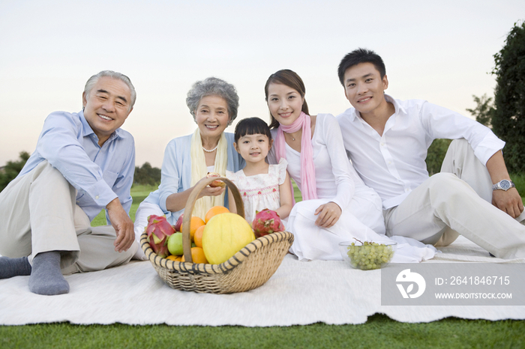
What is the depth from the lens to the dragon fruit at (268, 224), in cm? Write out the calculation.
Opposite edges: (252, 226), (280, 219)
Actual size across the view ≈ 17.3 cm
Size in the image = sqrt((280 - 252)^2 + (226 - 219)^2) = 29 px
Focal length ≈ 380 px
Distance from the camera = focal length * actual size / size in the image = 380 * 17.3 / 29 = 226.7 cm
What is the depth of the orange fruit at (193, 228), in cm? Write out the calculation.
Opposite edges: (204, 221), (190, 239)
Actual size across the view ≈ 13.8 cm
Size in the image = sqrt((204 - 190)^2 + (239 - 221)^2) = 23 px
Distance from the camera = focal length * actual size / size in the image = 380 * 13.8 / 23 = 228.0 cm
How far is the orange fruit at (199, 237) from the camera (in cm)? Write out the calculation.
Opposite edges: (201, 225), (198, 247)
Actual size across the view ≈ 12.9 cm
Size in the image = sqrt((201 - 198)^2 + (247 - 225)^2) = 22 px
Distance from the camera = focal length * actual size / size in the image = 380 * 12.9 / 22 = 222.8 cm
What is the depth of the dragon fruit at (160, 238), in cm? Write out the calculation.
Opposite edges: (161, 216), (161, 257)
Actual size across the view ≈ 24.0 cm
Size in the image = 257 - 216 = 41 px
Distance from the camera = focal length * actual size / size in the image = 380 * 24.0 / 41 = 222.4 cm
